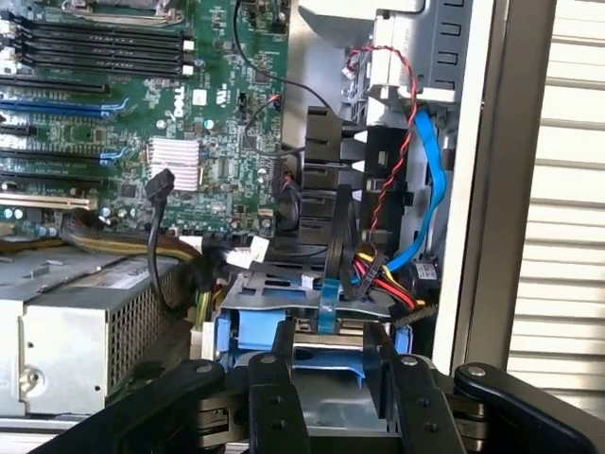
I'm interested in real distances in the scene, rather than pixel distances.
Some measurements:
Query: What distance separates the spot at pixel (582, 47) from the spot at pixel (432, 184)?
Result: About 300 mm apart.
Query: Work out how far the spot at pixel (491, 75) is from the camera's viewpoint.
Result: Its depth is about 193 mm.
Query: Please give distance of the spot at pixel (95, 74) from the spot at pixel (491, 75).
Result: About 319 mm.
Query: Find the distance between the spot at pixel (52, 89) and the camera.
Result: About 328 mm from the camera.
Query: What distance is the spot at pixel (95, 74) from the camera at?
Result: Close to 328 mm.
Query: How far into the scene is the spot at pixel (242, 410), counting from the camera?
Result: 99 mm.
